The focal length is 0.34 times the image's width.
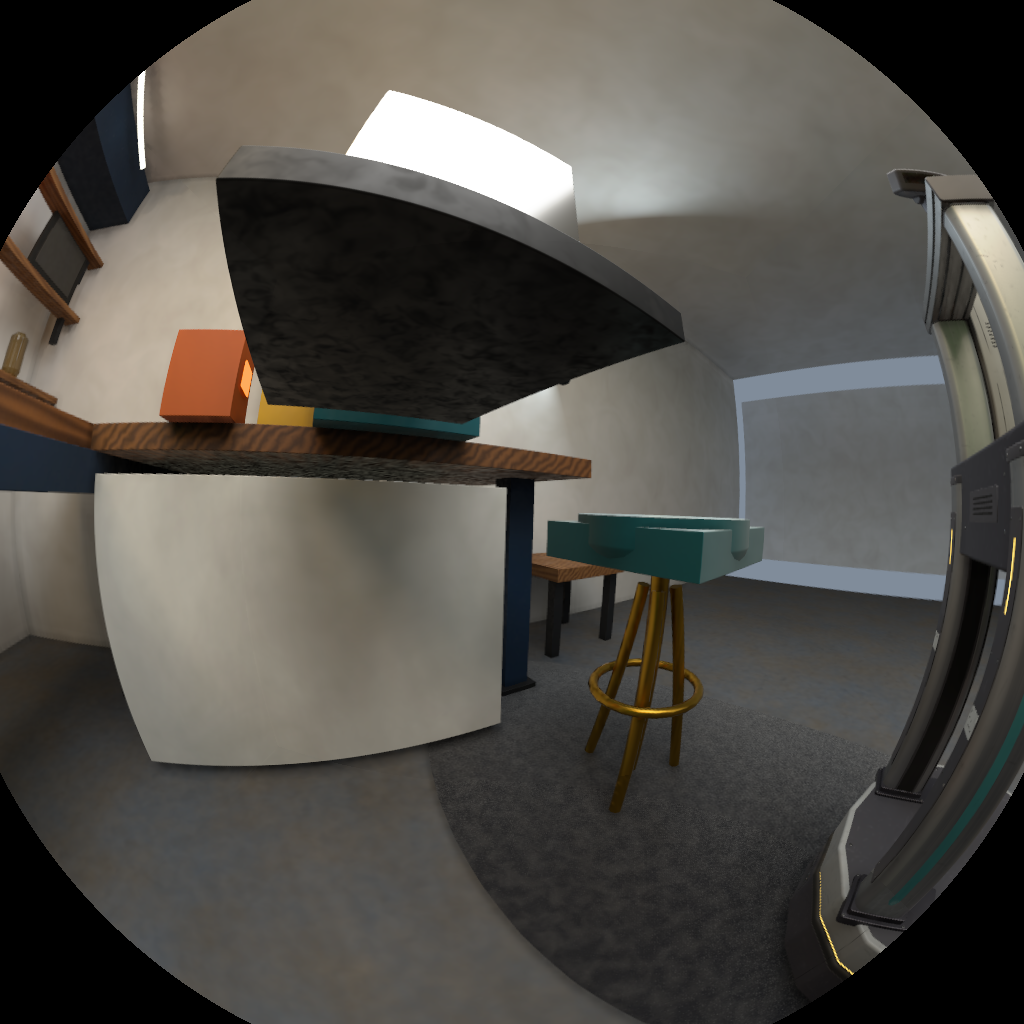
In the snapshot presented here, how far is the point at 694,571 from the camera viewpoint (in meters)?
0.529

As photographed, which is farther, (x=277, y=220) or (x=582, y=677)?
(x=582, y=677)

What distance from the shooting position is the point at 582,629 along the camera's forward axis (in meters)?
2.271

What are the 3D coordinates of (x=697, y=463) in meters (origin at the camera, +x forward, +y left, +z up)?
(3.756, -2.245, 0.587)

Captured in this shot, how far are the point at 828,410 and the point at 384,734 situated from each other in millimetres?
7308

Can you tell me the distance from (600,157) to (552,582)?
2.669 metres

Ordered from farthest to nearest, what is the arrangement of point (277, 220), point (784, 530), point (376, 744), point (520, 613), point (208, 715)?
point (784, 530), point (520, 613), point (376, 744), point (208, 715), point (277, 220)

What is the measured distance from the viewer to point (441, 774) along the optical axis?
82.8 cm

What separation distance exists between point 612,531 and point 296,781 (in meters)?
1.139

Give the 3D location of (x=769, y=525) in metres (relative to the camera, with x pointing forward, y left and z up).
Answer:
(5.278, -4.855, -0.255)

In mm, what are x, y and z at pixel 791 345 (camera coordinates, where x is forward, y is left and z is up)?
(3084, -3621, 2157)

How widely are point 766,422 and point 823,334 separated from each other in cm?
295.4

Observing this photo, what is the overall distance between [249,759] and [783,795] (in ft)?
5.149

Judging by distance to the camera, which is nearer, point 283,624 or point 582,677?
point 283,624

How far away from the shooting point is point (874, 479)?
11.429ft

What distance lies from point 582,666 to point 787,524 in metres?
5.752

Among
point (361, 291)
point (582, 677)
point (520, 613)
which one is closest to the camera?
point (361, 291)

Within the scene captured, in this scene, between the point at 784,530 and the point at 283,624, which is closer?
the point at 283,624

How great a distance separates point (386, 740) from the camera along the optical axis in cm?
86.4

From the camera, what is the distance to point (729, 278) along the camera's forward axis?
7.468 feet

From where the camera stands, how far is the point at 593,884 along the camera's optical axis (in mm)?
424

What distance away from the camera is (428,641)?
0.948m

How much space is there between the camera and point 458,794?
74.6cm
